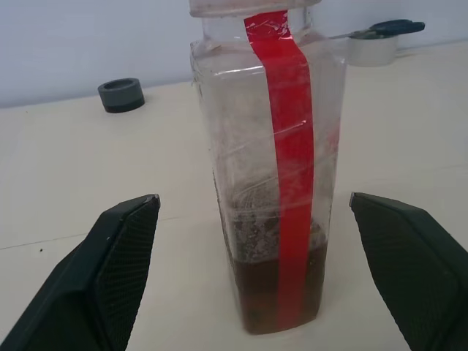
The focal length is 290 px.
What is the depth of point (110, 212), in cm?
7.9
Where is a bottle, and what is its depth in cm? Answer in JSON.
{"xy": [268, 76], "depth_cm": 8.0}
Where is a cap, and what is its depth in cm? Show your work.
Location: (121, 95)
Edges: (102, 101), (141, 90)
Size in pixels = √((141 − 102)² + (101 − 90)²) = 41 px
Actual size ≈ 6.2 cm
Depth = focal length × actual size / size in pixels = 290 × 6.2 / 41 = 43.9 cm
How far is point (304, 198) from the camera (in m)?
0.102
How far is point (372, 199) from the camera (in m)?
0.091
